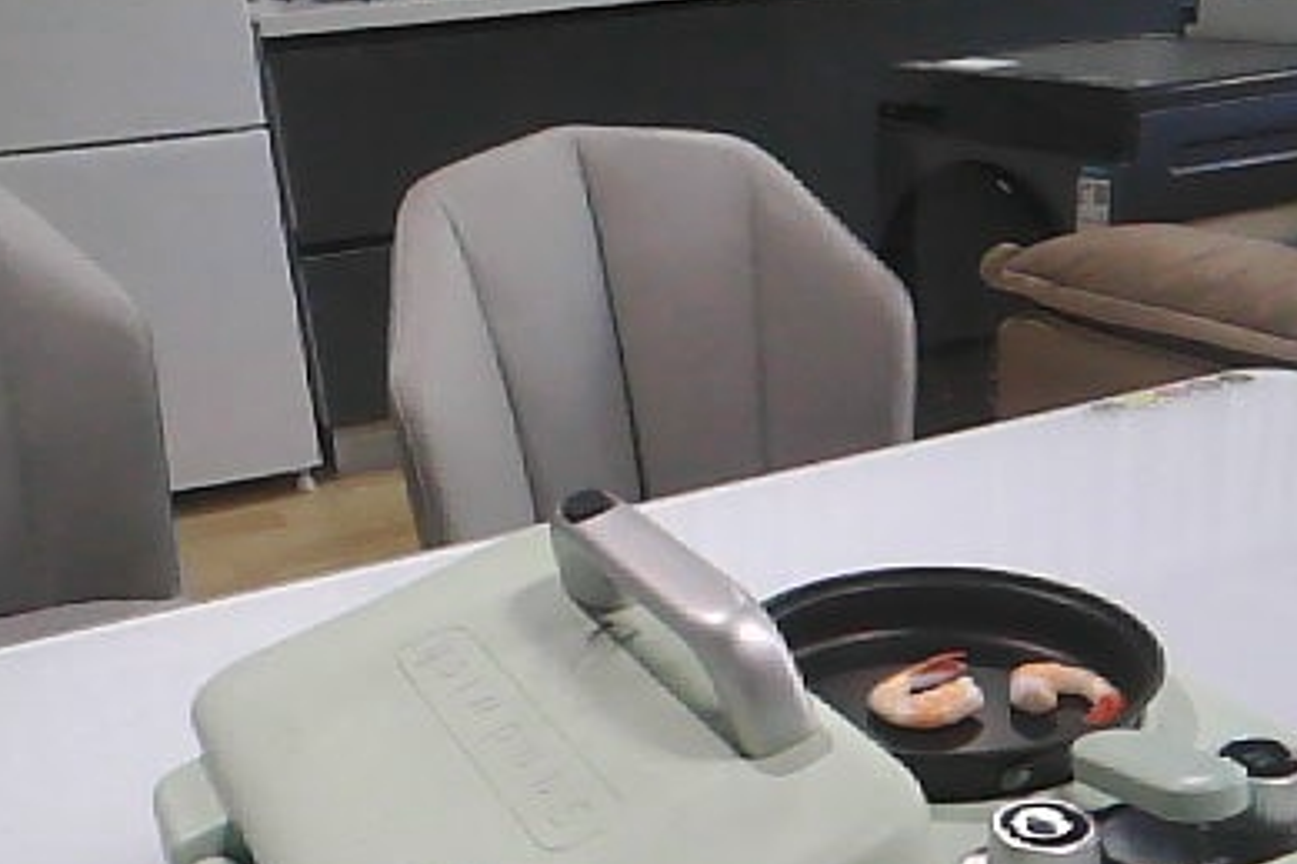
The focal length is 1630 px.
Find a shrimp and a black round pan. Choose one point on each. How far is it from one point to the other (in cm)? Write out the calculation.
Shrimp: pixel (931, 692), depth ≈ 61.4 cm
Black round pan: pixel (865, 625), depth ≈ 68.0 cm
Difference in the image plane ≈ 3.0 cm
Depth difference = 68.0 - 61.4 = 6.6 cm
Total distance = √(difference in the image plane² + depth difference²) = √(3.0² + 6.6²) = 7.2 cm
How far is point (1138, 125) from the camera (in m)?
2.102
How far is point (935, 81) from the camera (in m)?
2.461
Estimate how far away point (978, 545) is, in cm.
92.1
